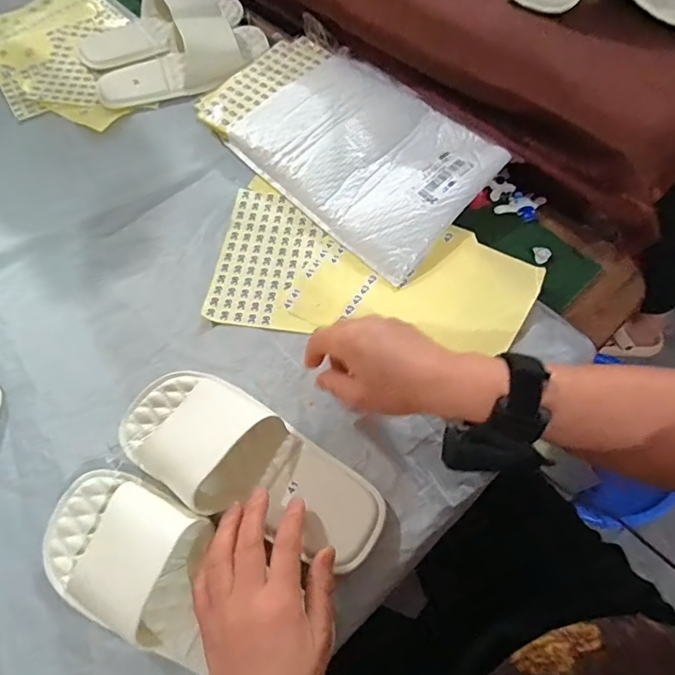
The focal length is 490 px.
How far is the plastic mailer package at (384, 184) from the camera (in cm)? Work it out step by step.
Edge pixels: (279, 88), (446, 230)
True size parallel to the image plane ≈ 24.8 cm
Size in pixels = sqrt((446 - 279)^2 + (230 - 88)^2) = 219 px
Distance from the camera = focal length * true size / size in pixels = 490 * 24.8 / 219 = 55.5 cm
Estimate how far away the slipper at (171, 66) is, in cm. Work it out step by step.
Edge pixels: (96, 88), (268, 45)
True size parallel to the image plane ≈ 22.5 cm
Size in pixels = sqrt((268 - 96)^2 + (88 - 45)^2) = 177 px
Distance from the camera = focal length * true size / size in pixels = 490 * 22.5 / 177 = 62.3 cm
